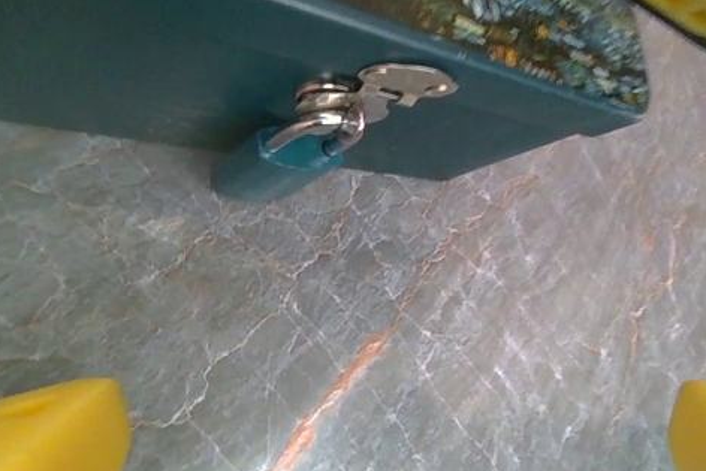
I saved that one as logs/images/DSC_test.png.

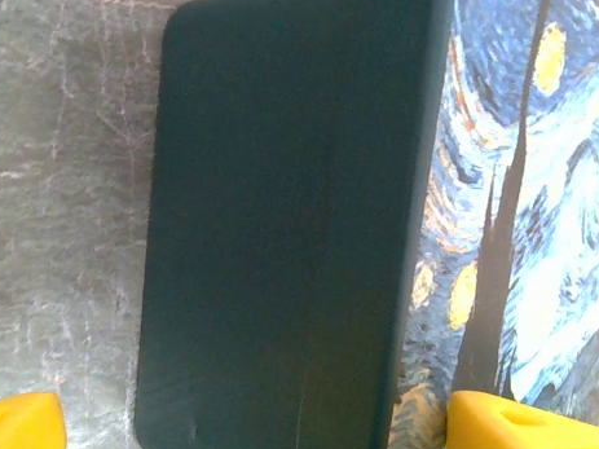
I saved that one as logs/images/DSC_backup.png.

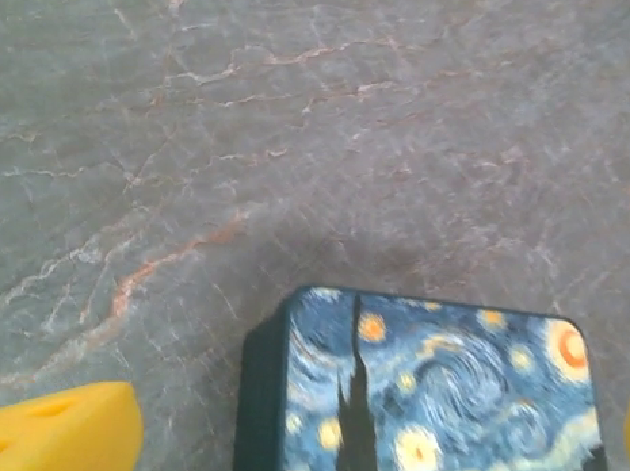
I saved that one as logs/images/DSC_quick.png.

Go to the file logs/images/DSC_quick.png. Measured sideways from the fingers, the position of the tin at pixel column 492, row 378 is two inches to the right.
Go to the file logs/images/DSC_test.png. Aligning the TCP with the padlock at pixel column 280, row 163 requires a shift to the left.
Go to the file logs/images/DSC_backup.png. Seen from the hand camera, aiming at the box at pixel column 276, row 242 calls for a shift up.
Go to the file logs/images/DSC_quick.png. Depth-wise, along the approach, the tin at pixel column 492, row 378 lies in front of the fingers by five inches.
